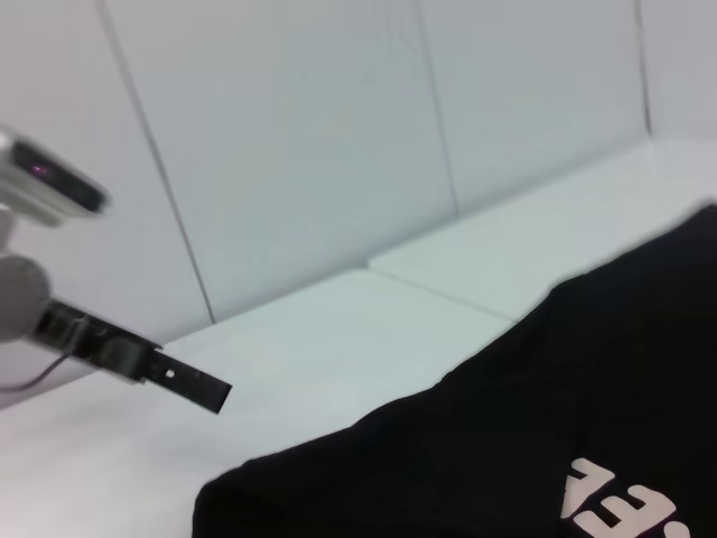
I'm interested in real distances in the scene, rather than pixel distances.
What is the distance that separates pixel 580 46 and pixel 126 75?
689mm

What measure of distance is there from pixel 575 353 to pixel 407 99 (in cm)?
49.2

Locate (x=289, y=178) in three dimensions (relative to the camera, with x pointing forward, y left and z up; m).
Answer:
(0.880, 0.099, 0.119)

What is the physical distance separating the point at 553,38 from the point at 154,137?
61.9 cm

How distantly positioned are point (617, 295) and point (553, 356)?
127 mm

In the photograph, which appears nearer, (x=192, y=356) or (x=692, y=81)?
(x=192, y=356)

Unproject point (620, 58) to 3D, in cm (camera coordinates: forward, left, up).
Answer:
(111.1, -41.3, 34.4)

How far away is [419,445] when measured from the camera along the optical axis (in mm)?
495

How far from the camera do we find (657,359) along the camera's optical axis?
0.544 metres

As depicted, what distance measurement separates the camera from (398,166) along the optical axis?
0.957 m

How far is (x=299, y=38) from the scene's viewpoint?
2.779 feet

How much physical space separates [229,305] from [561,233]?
43.2 centimetres

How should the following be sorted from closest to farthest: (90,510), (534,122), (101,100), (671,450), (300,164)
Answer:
(671,450) → (90,510) → (101,100) → (300,164) → (534,122)

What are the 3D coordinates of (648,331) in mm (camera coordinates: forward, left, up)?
(586, -242, -52)

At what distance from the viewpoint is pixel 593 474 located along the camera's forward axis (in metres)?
0.434

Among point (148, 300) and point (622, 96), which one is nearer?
point (148, 300)

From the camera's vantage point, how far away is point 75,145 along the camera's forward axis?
0.749 m

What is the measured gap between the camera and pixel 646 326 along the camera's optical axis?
1.943 feet

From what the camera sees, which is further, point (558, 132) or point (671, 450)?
point (558, 132)

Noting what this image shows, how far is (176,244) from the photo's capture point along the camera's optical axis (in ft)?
2.704

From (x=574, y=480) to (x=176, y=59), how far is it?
0.618m

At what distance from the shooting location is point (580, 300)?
66.1 cm

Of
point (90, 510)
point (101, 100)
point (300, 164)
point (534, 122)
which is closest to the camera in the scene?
point (90, 510)
